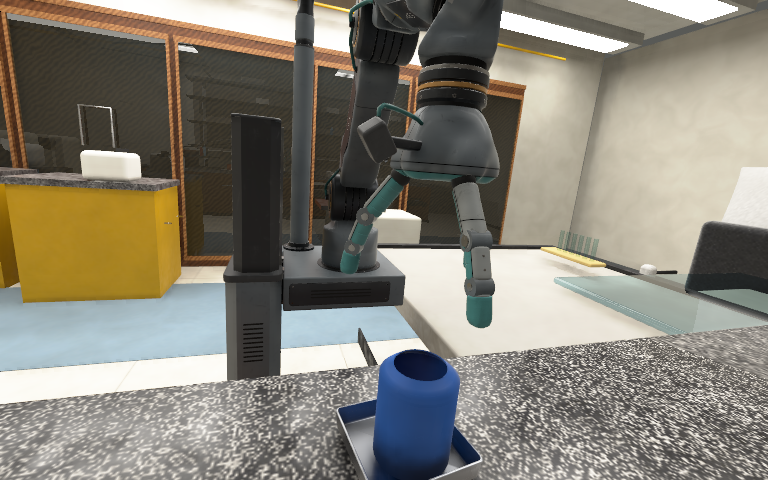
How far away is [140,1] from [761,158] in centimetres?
716.3

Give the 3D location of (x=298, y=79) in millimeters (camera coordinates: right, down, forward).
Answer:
(-224, -420, 875)

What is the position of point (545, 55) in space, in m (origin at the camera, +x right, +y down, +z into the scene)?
(2.336, -2.668, 4.837)

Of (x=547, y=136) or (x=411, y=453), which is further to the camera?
(x=547, y=136)

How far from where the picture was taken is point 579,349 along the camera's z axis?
0.673 metres

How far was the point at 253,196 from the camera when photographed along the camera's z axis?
0.679 metres

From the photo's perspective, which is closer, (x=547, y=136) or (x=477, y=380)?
(x=477, y=380)

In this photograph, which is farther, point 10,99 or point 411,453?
point 10,99

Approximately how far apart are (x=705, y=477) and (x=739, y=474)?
5.0 centimetres

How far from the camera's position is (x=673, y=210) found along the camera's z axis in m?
4.708

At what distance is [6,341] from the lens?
203.6 cm

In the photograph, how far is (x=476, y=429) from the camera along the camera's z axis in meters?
0.438

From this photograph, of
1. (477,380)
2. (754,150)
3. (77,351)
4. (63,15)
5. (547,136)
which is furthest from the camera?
(547,136)

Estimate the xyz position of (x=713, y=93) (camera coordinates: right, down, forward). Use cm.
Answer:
(422.8, -188.0, 429.2)

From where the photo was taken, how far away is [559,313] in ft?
3.640

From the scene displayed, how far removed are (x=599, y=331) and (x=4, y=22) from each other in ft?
15.324

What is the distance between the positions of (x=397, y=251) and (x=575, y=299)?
83.6 centimetres

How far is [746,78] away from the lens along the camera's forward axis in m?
3.990

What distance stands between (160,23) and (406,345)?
3.602 m

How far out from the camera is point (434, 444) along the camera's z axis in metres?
0.346

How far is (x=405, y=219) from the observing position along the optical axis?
304.2 centimetres

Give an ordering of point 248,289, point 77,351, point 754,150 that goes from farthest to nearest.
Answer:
1. point 754,150
2. point 77,351
3. point 248,289

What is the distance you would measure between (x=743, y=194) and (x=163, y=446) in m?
2.825
